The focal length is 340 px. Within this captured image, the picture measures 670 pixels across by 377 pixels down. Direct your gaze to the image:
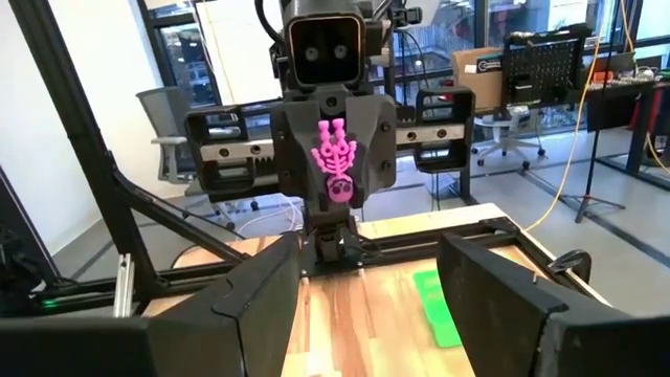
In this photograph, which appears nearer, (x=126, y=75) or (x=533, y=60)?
(x=533, y=60)

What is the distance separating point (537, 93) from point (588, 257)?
183.7cm

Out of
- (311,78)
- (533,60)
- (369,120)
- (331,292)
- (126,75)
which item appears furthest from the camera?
(126,75)

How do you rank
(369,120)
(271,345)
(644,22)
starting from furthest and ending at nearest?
(644,22), (369,120), (271,345)

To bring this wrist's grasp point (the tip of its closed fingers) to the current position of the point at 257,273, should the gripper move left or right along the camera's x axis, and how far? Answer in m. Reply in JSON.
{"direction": "left", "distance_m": 0.029}

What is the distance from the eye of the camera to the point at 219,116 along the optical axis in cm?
21.7

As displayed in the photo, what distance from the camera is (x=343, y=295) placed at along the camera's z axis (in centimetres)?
59.8

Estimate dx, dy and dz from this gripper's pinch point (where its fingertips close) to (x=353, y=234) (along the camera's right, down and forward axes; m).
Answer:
(0.014, 0.078, 0.605)

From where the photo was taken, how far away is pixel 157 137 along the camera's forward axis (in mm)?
2510

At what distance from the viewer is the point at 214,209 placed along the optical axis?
9.916 feet

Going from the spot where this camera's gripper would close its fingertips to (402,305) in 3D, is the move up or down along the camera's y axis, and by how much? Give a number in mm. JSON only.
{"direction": "down", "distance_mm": 175}

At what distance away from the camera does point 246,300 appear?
0.208 ft

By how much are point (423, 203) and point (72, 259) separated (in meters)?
2.842

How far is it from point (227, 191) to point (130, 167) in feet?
11.448

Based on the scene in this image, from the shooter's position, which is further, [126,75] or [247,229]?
[126,75]

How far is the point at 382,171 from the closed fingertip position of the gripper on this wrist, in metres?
0.113

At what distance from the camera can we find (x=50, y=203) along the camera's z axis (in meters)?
2.639

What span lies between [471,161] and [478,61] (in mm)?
1457

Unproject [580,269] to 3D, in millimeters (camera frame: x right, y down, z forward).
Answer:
(400, 137, 561)

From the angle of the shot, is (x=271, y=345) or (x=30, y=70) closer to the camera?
(x=271, y=345)

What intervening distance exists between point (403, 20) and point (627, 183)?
2.527m

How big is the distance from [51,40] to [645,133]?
3.556m

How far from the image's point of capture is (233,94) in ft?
10.031

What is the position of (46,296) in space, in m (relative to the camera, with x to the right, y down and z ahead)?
(-0.597, 0.220, 0.677)

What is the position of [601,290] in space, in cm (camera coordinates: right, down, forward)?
(128.0, 50.6, 165.0)

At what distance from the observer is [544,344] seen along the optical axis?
58 millimetres

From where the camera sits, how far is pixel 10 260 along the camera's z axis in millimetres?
604
